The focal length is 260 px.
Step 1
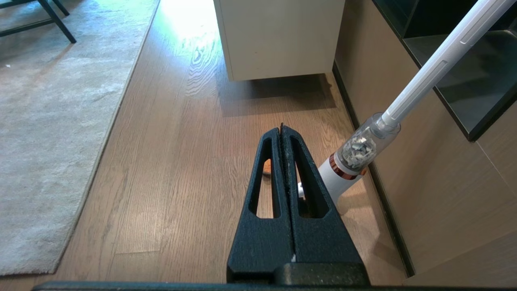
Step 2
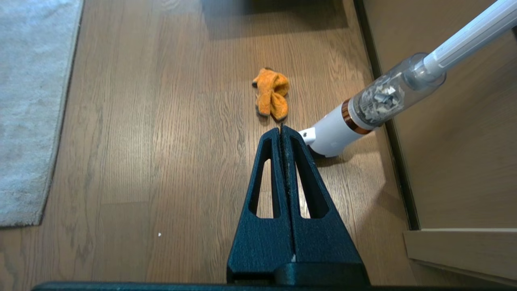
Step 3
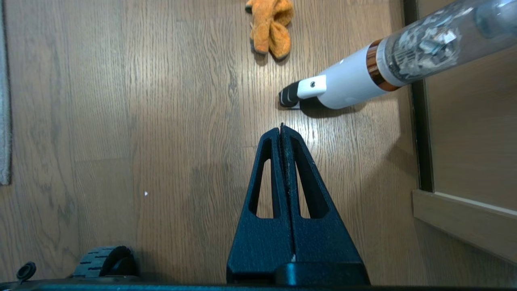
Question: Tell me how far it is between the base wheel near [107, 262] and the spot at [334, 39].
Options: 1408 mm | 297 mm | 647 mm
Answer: 647 mm

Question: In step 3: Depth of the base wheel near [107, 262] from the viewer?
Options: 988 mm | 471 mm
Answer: 471 mm

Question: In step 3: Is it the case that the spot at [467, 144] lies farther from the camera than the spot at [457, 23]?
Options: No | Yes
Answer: Yes

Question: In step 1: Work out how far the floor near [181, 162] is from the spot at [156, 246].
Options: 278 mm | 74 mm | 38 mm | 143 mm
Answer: 278 mm

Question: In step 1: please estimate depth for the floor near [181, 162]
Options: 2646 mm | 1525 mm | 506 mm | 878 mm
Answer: 878 mm

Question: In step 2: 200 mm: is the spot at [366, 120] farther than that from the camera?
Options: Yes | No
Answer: Yes

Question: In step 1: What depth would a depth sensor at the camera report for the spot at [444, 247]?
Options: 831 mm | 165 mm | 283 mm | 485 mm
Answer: 485 mm

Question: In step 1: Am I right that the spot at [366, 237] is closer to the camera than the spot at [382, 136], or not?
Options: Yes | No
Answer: No

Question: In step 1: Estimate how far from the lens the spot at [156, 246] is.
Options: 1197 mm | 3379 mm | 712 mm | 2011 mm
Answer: 712 mm

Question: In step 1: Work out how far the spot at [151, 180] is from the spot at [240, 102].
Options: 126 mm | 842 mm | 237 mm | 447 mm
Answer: 447 mm

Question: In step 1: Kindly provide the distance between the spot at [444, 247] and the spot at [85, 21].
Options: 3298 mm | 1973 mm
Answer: 1973 mm

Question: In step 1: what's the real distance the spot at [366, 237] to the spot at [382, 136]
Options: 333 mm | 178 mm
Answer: 333 mm

